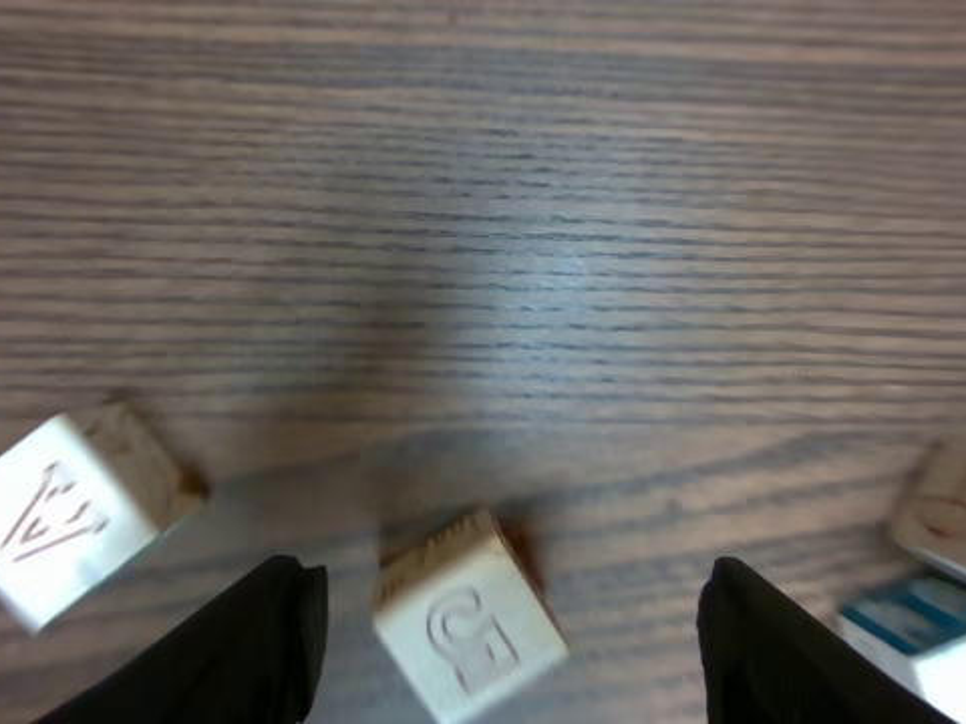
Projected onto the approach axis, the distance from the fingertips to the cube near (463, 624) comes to 2.2 cm.
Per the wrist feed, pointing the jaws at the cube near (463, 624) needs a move down.
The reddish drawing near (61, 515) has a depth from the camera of 12.2 cm.
